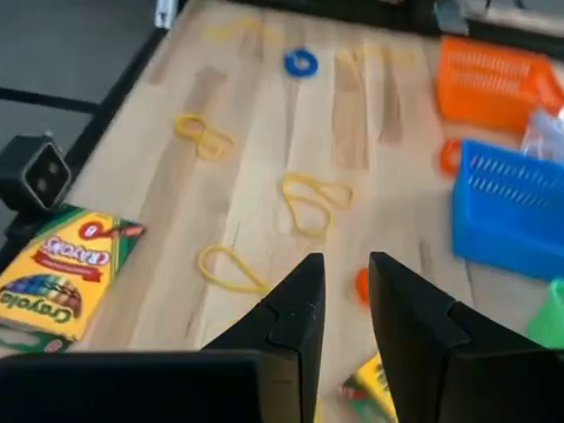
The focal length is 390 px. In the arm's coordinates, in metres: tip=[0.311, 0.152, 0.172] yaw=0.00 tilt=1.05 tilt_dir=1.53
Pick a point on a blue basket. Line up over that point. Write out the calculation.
Blue basket: at (541, 221)
Spot straight below the gripper: (311, 420)
Offset right in the picture: about 0.238 m
Offset up in the picture: about 0.193 m
Picture right, in the arm's axes = (cos(yaw), sin(yaw)) = (cos(0.00), sin(0.00)) = (1.000, 0.000)
Picture up, in the arm's axes = (-sin(yaw), cos(yaw)) = (0.000, 1.000)
Move = offset right * picture right + offset up * picture up = 0.238 * (1.000, 0.000) + 0.193 * (0.000, 1.000) = (0.238, 0.193) m
Target = tip + move = (0.311, 0.152) + (0.238, 0.193) = (0.549, 0.345) m
Length of the move = sqrt(0.238^2 + 0.193^2) = 0.306 m
Lined up to begin with (within 0.02 m)? 0.306 >= 0.02, so no
